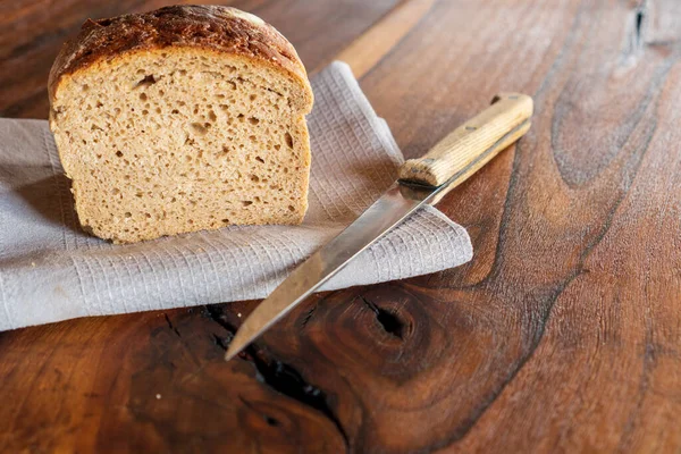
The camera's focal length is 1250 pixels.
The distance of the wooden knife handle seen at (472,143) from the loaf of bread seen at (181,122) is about 15.3 cm.
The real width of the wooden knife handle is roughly 2.3 cm.
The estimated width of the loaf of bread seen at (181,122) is 11.6 cm.
